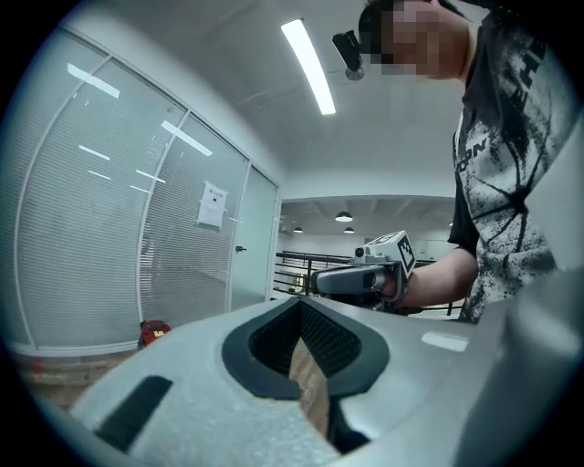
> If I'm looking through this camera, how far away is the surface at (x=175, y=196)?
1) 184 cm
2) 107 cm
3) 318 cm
2)
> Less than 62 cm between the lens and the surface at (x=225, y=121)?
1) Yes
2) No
2)
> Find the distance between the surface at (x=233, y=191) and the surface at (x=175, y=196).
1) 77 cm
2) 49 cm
1)
